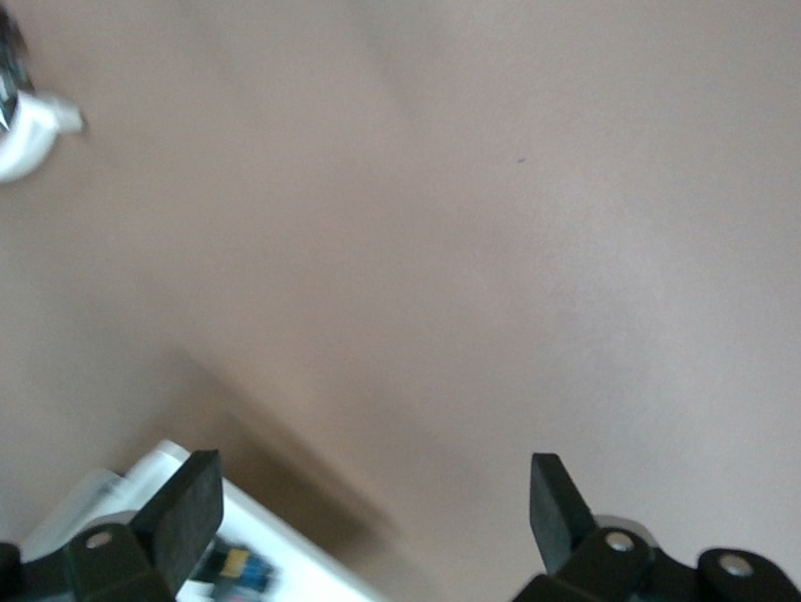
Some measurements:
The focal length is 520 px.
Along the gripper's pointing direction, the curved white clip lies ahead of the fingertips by 20 cm.
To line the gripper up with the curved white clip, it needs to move 24 cm left.
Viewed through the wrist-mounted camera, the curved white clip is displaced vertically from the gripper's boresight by 16 cm up.
